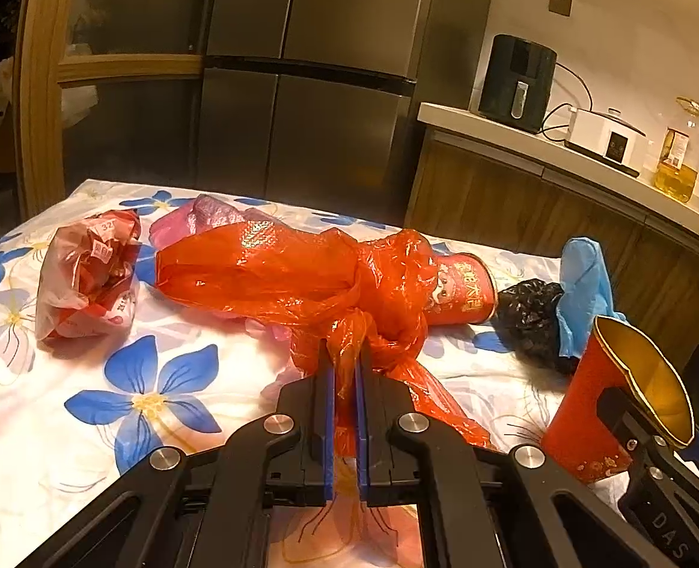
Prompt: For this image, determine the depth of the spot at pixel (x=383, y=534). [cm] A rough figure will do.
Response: Around 15 cm

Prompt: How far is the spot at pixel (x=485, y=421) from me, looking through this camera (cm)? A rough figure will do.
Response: Around 22 cm

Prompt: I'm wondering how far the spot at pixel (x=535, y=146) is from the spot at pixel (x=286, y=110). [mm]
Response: Around 634 mm

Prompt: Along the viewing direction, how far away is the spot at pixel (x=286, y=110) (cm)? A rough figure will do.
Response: Around 90 cm

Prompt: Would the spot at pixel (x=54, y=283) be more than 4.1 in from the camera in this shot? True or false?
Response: True

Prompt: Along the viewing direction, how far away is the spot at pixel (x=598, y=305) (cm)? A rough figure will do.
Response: Around 22 cm

